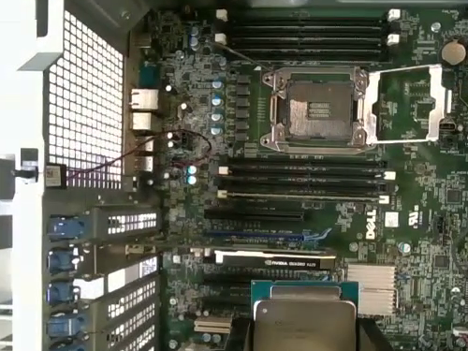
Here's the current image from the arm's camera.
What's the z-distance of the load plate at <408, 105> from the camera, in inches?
12.8 inches.
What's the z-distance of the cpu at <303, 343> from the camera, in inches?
6.1 inches.
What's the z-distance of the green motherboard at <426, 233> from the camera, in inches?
13.0 inches.
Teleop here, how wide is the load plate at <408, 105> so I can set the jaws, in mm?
75 millimeters.
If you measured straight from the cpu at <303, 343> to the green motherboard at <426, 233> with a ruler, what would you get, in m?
0.217 meters.
